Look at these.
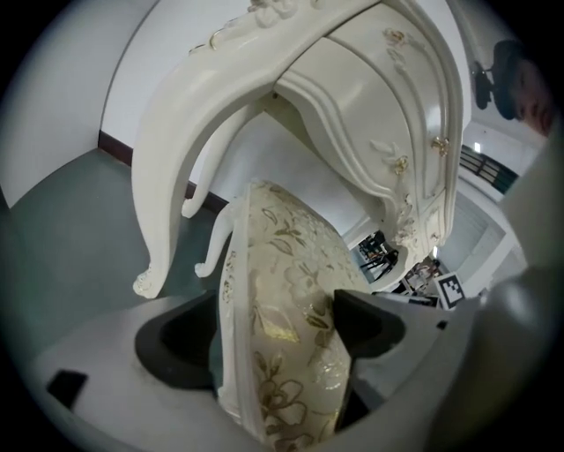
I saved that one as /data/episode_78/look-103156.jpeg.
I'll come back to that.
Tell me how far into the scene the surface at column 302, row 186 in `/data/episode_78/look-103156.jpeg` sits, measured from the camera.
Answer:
25.2 inches or so.
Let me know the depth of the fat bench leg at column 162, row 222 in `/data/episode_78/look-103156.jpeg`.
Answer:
Roughly 5.4 inches.
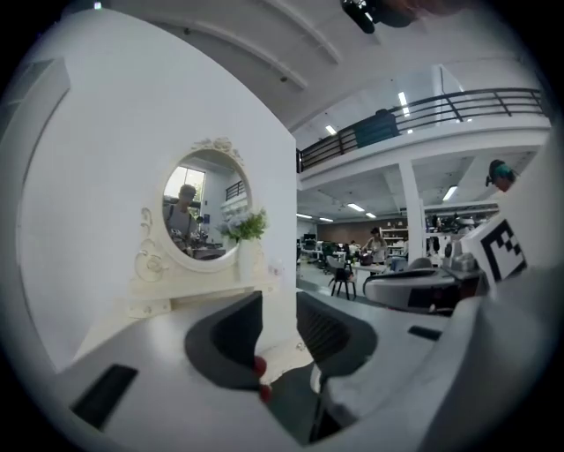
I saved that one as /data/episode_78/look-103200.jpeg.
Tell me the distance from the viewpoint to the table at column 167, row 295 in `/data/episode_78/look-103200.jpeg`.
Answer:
It's roughly 14.4 inches from the lens.
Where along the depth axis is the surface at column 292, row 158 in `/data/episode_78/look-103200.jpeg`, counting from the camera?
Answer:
The depth is 44.2 inches.
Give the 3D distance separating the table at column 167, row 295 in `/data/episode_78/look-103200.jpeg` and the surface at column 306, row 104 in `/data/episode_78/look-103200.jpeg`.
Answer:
212.3 inches or so.
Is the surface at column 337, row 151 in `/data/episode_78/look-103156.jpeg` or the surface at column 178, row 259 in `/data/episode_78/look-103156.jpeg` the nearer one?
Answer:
The surface at column 337, row 151 in `/data/episode_78/look-103156.jpeg`, I think.
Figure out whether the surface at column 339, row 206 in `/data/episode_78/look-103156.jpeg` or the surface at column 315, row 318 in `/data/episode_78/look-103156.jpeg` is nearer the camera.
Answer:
The surface at column 315, row 318 in `/data/episode_78/look-103156.jpeg` sits closer.
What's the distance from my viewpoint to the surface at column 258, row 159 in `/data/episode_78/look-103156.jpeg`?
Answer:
Roughly 20.8 inches from the viewpoint.
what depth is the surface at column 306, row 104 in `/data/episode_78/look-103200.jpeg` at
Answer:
Depth: 134.6 inches.
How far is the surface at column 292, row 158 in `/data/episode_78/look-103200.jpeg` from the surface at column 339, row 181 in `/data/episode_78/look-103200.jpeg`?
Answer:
Roughly 86.5 inches.
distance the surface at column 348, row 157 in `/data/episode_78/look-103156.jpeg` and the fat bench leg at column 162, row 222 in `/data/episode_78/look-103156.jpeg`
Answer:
That's roughly 8.9 inches.
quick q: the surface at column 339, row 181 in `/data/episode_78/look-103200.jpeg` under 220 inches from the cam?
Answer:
Yes
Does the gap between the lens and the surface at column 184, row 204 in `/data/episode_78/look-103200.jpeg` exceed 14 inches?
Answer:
Yes
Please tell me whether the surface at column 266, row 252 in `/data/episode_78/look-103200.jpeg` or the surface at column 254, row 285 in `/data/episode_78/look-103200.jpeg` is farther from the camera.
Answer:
That would be the surface at column 266, row 252 in `/data/episode_78/look-103200.jpeg`.
